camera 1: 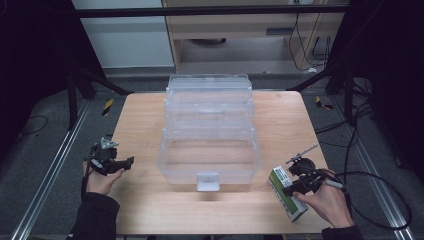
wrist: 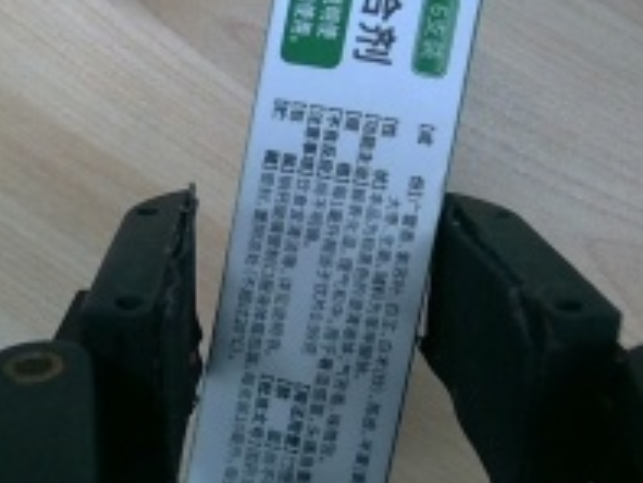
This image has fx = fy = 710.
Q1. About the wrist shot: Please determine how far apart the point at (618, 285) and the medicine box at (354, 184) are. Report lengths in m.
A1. 0.13 m

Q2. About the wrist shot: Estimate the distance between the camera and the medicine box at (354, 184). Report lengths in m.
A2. 0.08 m

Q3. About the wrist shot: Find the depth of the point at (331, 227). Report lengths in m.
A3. 0.10 m

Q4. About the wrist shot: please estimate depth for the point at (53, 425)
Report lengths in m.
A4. 0.06 m

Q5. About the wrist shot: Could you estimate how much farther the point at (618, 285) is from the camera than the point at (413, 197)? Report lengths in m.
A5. 0.11 m

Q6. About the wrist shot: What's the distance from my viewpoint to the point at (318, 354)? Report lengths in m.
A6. 0.11 m

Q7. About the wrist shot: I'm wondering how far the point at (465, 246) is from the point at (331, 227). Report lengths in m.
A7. 0.02 m

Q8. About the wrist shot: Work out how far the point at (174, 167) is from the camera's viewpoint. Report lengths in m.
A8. 0.19 m

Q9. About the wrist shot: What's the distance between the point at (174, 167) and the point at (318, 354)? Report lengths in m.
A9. 0.10 m

